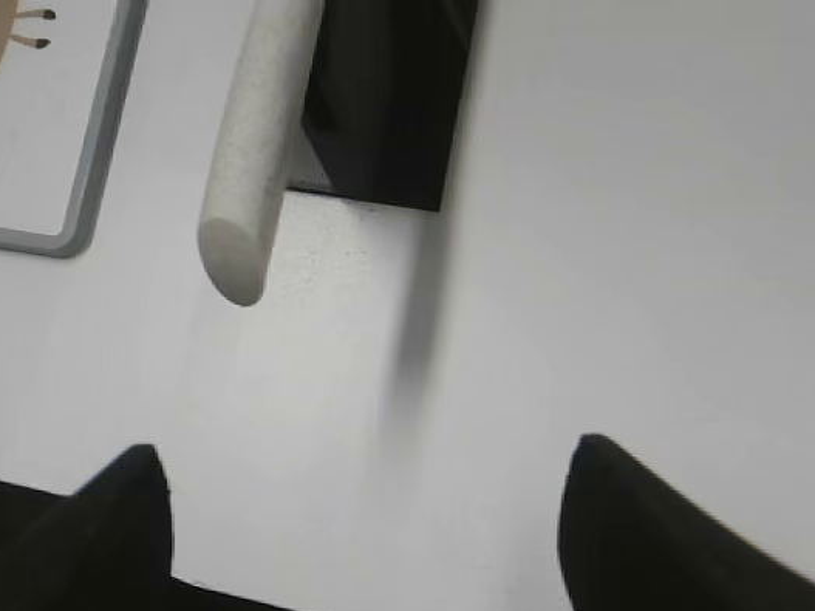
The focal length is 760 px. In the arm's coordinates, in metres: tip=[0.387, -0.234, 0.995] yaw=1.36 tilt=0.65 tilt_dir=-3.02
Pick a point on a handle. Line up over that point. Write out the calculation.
Handle: pixel (246, 181)
Where the gripper would land: (480, 488)
Offset right in the image ≈ -0.046 m
Offset up in the image ≈ 0.083 m
Image right, in the arm's axes = (cos(yaw), sin(yaw)) = (cos(1.36), sin(1.36)) = (0.209, 0.978)
Image up, in the arm's axes = (-sin(yaw), cos(yaw)) = (-0.978, 0.209)
Move = offset right * image right + offset up * image up = -0.046 * (0.209, 0.978) + 0.083 * (-0.978, 0.209) = (-0.091, -0.028) m
New position = tip + move = (0.387, -0.234) + (-0.091, -0.028) = (0.296, -0.262) m
Distance to move = sqrt((-0.091)^2 + (-0.028)^2) = 0.095 m
Already lined up (within 0.02 m)? 0.095 >= 0.02, so no
